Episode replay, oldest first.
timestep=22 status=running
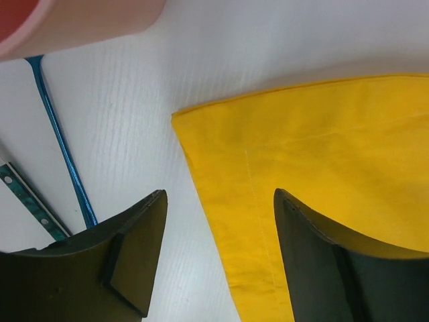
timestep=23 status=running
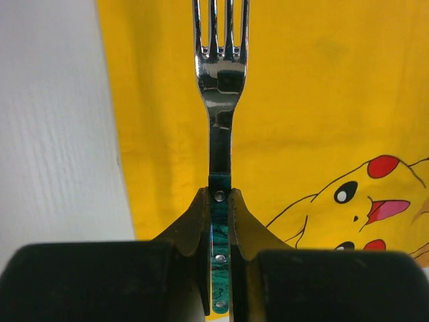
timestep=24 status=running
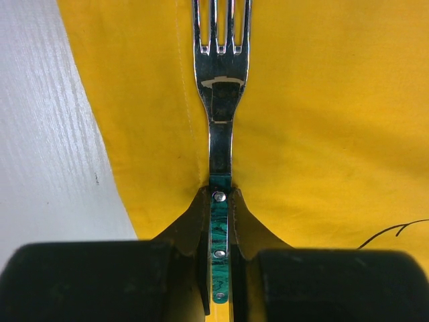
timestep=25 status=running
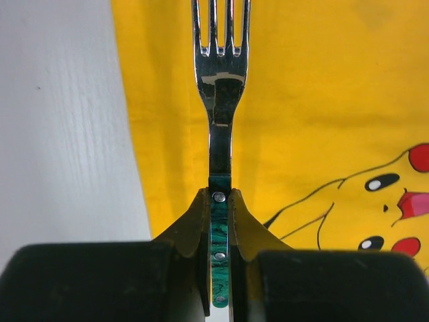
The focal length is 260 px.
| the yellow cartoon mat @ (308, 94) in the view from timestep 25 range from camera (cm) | 19.7 |
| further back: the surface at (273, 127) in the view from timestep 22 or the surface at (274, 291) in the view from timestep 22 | surface at (274, 291) in the view from timestep 22 |
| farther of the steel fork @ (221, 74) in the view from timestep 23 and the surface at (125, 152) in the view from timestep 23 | surface at (125, 152) in the view from timestep 23 |
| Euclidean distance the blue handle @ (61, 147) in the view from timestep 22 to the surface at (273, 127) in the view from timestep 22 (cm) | 17.1 |
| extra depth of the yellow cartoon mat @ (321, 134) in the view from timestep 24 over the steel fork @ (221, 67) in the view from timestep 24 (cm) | 2.4 |
